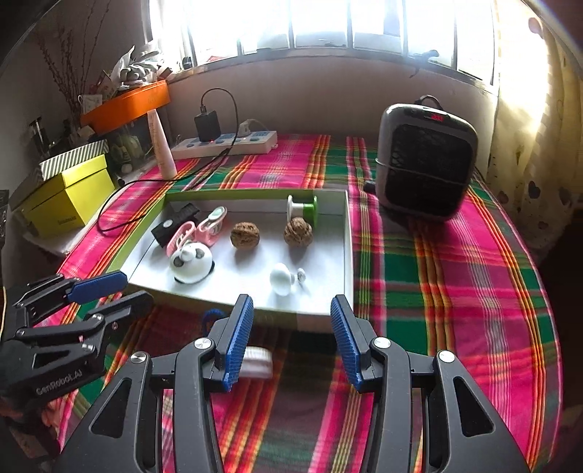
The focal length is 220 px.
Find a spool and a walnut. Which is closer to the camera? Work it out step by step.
Spool: at (306, 211), depth ≈ 23.0 cm
Walnut: at (298, 234), depth ≈ 20.9 cm
Comparison: 20.9 < 23.0
Closer to the camera: walnut
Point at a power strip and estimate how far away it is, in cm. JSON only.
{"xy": [259, 142], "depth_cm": 39.9}
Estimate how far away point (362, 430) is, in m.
0.107
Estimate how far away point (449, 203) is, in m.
0.208
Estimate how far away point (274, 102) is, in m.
0.482
